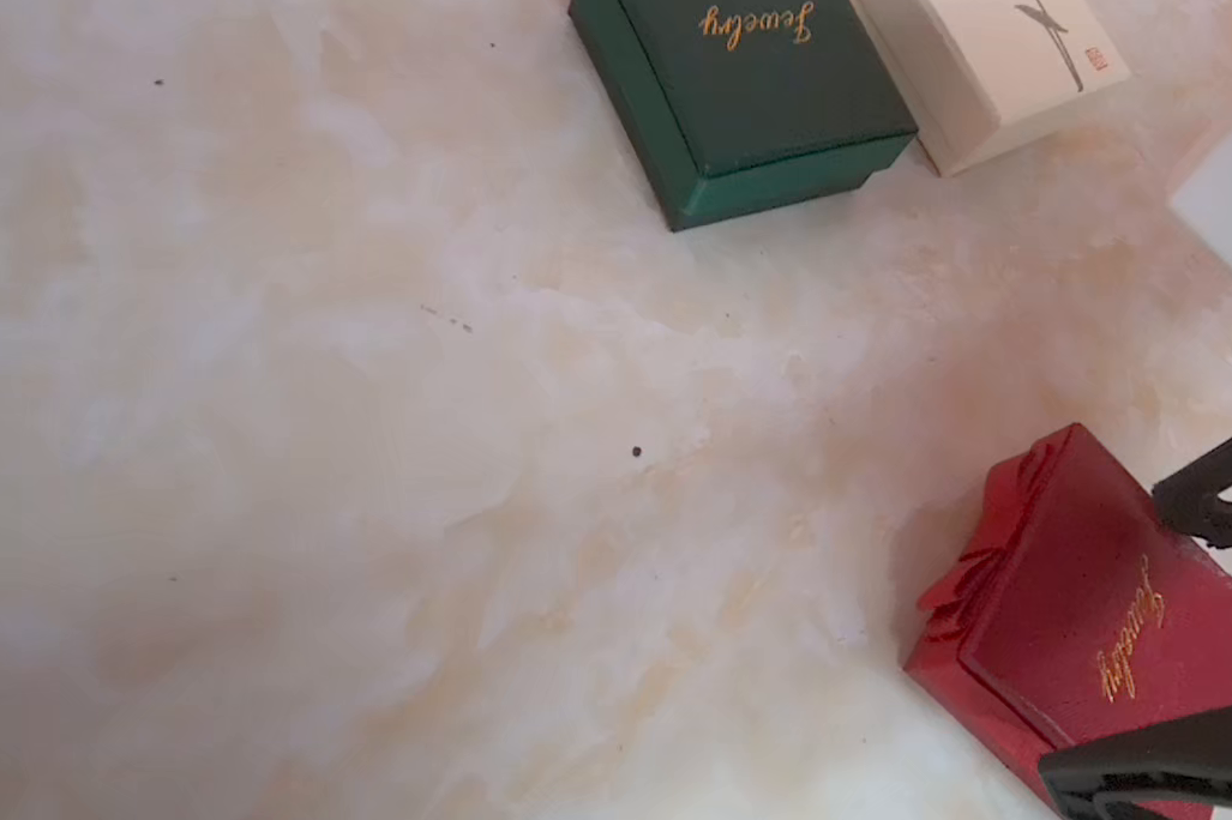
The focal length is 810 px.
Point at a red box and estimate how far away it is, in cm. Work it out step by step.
Pixel: (1093, 619)
Opposite edges: (968, 731), (1172, 531)
Span in the image = √((1172 − 968)² + (731 − 531)²) = 286 px
Physical span ≈ 8.1 cm
Depth = focal length × physical span ÷ span in the image = 810 × 8.1 ÷ 286 = 22.9 cm
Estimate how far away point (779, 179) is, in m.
0.244
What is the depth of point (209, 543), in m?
0.176
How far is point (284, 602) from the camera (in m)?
0.178
